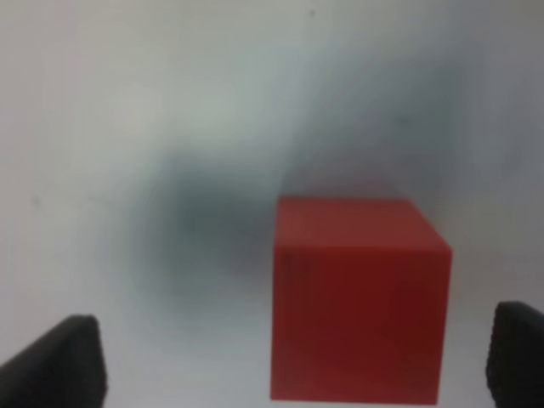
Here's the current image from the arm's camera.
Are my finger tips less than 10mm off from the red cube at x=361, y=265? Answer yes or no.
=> no
